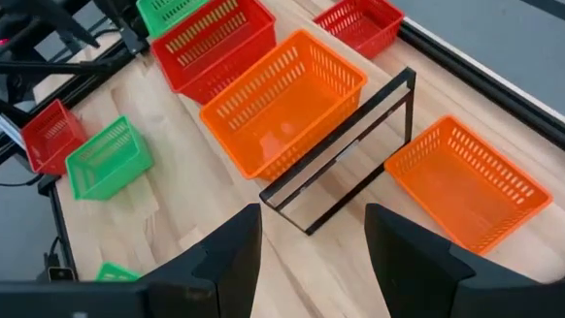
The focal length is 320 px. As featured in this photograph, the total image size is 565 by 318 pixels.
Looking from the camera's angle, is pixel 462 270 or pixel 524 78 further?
pixel 524 78

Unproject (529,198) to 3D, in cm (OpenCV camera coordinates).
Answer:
(29.2, 4.6, 36.4)

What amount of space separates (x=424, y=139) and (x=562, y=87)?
124.2cm

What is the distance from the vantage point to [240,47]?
38.7 centimetres

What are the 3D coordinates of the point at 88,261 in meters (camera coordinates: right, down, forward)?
(-0.354, 0.187, 0.574)

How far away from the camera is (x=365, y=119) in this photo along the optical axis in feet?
1.054

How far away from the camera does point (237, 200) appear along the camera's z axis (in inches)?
20.75

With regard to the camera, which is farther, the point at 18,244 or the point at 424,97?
the point at 18,244

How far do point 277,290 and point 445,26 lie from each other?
1552mm

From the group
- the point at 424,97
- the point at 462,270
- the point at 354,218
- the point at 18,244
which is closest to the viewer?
the point at 462,270

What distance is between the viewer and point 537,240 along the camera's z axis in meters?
0.373

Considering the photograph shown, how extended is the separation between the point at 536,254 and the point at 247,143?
1.215ft

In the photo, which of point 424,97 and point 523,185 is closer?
point 523,185

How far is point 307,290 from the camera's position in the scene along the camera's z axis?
0.434 meters

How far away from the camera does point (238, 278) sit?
0.071 metres

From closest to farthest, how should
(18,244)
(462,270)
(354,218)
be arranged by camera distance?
(462,270), (354,218), (18,244)

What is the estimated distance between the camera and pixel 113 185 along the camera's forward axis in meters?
0.596

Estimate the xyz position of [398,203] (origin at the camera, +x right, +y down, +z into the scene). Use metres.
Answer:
(0.164, 0.062, 0.441)

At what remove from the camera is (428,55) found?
52.2 centimetres

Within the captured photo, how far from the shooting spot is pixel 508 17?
1.411 meters

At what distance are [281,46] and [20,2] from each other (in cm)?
26.0

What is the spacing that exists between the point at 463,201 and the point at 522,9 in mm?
1503

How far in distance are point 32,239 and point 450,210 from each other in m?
2.146
